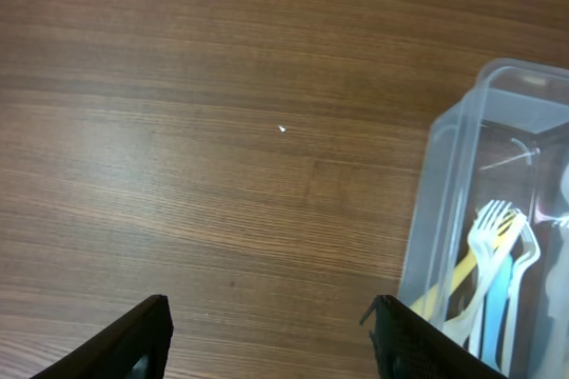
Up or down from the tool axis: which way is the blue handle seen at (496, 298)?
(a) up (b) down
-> b
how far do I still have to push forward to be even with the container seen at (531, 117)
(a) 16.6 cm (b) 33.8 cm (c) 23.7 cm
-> c
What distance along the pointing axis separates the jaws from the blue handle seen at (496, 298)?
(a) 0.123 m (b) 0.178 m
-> b
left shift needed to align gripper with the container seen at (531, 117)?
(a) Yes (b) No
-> b
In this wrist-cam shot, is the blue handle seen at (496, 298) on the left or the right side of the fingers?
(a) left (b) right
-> b
